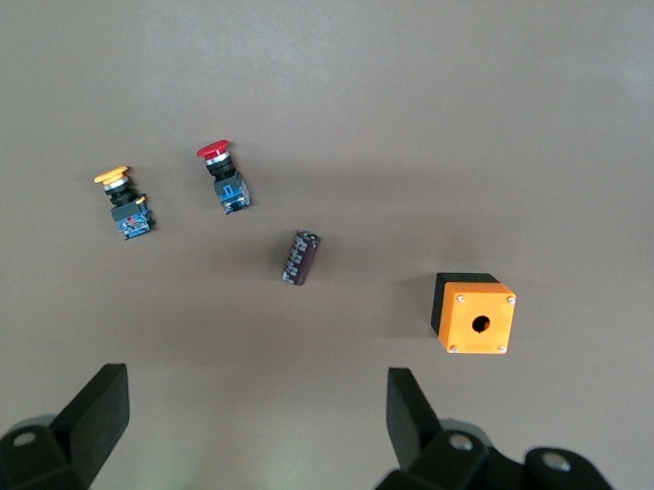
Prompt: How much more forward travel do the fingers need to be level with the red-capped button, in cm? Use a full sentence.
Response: Looking down the gripper's axis, the fingertips are behind the red-capped button by 33.4 cm.

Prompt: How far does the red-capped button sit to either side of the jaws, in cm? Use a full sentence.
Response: The lateral offset of the red-capped button from the gripper fingertips is 6.6 cm to the left.

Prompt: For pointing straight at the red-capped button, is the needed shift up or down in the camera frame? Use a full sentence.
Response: As shown by the wrist cam, the gripper reaches the red-capped button in aim by moving up.

